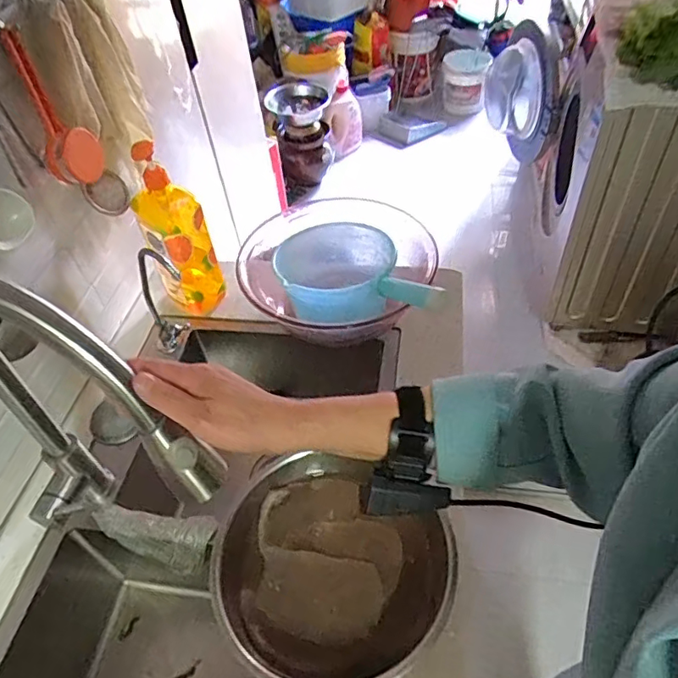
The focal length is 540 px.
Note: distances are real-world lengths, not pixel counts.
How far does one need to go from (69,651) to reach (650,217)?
6.162ft

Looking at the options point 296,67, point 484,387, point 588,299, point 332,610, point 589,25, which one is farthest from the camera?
point 588,299

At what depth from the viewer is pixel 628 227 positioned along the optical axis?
1.752 metres

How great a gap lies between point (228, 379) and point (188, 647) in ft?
1.798

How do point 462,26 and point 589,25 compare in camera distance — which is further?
point 462,26

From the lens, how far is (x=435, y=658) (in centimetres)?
56.5

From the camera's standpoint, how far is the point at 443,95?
1579 millimetres

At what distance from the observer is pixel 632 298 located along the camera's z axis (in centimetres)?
197.0

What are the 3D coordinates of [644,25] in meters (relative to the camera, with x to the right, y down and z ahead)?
(0.455, -0.466, 0.799)

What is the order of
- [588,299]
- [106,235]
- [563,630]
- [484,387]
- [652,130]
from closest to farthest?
[484,387] < [106,235] < [563,630] < [652,130] < [588,299]

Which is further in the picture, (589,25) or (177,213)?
(589,25)

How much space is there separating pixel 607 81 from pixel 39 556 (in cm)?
111.3

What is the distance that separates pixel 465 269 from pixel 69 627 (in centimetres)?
137.7

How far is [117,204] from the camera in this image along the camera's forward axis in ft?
2.605

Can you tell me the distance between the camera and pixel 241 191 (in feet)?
6.222

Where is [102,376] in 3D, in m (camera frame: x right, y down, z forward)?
(-0.179, 0.029, 0.407)

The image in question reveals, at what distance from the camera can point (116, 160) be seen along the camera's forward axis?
816mm

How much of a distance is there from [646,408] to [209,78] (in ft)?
5.138

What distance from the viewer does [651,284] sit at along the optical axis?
1930 mm

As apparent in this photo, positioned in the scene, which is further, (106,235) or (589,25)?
(589,25)

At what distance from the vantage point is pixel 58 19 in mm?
645

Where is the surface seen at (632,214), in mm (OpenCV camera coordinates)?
(935, -396, 1709)

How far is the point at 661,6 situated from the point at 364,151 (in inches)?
42.27
